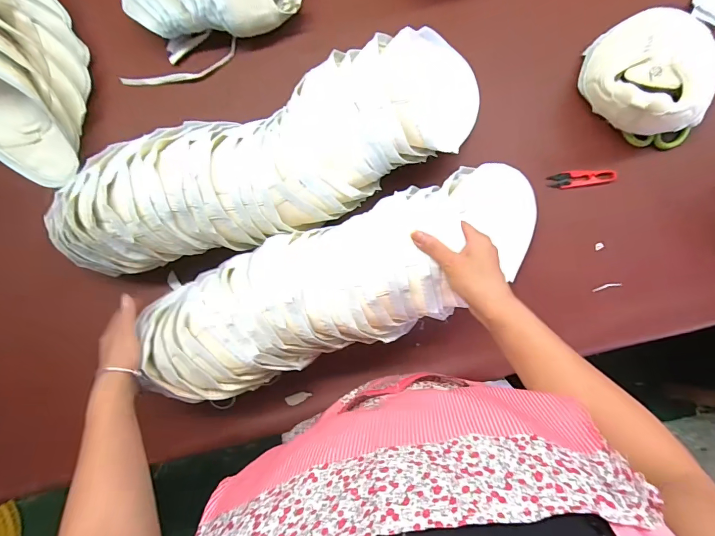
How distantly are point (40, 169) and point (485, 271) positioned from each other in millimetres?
728

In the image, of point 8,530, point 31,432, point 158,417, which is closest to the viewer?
point 158,417

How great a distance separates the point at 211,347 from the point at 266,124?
0.302 meters

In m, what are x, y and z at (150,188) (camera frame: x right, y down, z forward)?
(-0.269, -0.104, 0.491)

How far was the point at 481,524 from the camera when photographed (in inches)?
7.77

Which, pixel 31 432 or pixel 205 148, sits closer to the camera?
pixel 205 148

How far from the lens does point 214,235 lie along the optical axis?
53.4 centimetres

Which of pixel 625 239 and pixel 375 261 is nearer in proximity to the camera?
pixel 375 261

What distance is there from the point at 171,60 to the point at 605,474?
30.57 inches

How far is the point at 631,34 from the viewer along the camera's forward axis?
0.555 metres

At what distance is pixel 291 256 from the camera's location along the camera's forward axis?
488 mm

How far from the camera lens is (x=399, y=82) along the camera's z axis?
0.504 metres

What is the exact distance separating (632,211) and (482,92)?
307 millimetres

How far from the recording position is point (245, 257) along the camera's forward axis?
1.686 ft

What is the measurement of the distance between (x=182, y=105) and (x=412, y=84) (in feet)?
1.523

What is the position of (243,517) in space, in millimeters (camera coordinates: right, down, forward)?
(-75, 165, 250)

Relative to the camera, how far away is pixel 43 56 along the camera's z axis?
1.901 ft

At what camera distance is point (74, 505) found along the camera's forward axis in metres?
0.375

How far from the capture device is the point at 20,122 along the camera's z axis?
2.116 feet

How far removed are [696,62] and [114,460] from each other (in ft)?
3.002

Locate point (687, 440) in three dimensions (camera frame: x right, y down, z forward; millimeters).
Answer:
(926, 484, 1064)

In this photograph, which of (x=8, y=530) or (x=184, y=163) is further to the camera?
(x=8, y=530)

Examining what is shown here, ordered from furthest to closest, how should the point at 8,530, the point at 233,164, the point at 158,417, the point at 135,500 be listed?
the point at 8,530 → the point at 158,417 → the point at 233,164 → the point at 135,500
